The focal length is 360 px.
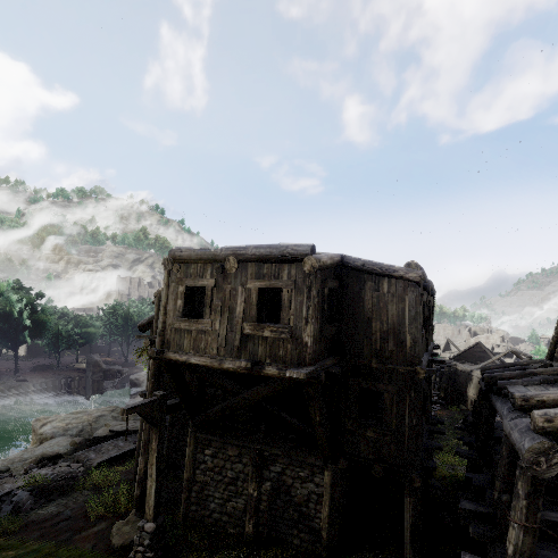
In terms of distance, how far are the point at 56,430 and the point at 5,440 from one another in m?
9.16

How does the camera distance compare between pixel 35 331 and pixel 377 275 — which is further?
pixel 35 331

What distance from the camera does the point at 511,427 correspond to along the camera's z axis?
23.0 feet

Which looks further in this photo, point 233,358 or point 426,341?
point 426,341

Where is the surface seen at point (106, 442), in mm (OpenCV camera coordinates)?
(-10736, 10299, 22179)

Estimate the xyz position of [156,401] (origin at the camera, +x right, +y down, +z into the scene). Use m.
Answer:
(-3.39, 3.45, 9.92)

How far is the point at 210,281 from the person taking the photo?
10053 mm

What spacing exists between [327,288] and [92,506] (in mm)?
11546

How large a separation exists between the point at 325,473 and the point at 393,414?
2.65 m

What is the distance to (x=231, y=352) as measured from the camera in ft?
31.3

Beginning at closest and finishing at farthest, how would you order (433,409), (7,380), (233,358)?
(233,358) → (433,409) → (7,380)

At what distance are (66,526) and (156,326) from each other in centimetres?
750

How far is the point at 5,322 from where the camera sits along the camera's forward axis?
48.0 m

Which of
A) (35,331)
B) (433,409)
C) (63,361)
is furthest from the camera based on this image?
(63,361)

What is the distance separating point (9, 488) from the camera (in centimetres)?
1575

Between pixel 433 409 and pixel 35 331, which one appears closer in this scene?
pixel 433 409

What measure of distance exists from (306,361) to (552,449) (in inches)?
192

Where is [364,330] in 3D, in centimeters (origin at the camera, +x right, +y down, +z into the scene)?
(249, 154, 1042)

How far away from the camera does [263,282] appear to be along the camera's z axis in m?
9.33

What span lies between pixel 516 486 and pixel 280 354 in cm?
538

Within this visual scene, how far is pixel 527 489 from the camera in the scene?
5873 mm

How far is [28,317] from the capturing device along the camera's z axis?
5016cm

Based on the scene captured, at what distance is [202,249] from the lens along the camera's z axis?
10572 mm
